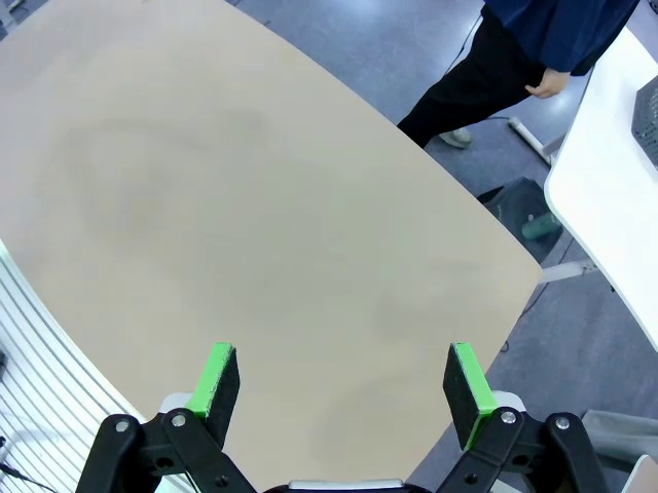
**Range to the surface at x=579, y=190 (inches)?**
The camera is 26.5 in from the surface at x=579, y=190.

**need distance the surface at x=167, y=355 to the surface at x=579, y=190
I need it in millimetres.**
They're about 836 mm apart.

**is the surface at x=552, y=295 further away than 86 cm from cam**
Yep.

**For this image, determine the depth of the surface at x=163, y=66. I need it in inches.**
The depth is 21.5 in.

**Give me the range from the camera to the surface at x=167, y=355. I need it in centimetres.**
Estimated at 46.5 cm.

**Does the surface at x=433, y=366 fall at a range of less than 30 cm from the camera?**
Nope.

